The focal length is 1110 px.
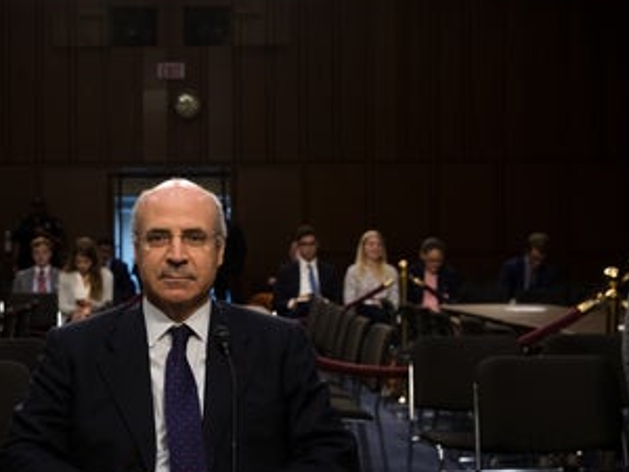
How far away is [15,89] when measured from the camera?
48.8ft

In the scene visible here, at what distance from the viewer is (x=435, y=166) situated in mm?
15385

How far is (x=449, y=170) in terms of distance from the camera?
15387 mm

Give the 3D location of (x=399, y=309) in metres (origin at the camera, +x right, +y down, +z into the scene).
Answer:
(0.67, 0.58, 8.93)

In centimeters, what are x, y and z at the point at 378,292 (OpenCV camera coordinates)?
(54, 48, 957)

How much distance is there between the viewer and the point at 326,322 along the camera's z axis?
8003 mm

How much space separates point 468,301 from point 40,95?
7.08 metres

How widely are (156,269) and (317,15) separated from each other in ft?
43.3

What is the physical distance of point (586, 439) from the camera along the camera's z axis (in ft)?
13.2

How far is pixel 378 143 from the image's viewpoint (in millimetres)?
15327

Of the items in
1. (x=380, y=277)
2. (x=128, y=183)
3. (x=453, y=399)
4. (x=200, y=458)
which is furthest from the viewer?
(x=128, y=183)

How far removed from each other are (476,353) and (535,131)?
1074 centimetres

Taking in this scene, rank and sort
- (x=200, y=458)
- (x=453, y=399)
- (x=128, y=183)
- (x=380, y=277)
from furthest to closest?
1. (x=128, y=183)
2. (x=380, y=277)
3. (x=453, y=399)
4. (x=200, y=458)

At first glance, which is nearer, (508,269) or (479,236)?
(508,269)

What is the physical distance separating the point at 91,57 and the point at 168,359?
13.1 meters

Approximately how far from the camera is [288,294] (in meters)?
10.6

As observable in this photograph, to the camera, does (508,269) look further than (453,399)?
Yes

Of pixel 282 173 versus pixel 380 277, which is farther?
pixel 282 173

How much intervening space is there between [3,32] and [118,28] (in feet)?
5.15

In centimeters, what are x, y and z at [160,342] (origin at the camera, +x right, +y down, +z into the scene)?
(-35, 24, 247)

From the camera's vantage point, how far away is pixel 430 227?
605 inches

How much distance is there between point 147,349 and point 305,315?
7838mm

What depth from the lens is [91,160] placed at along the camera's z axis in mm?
15001
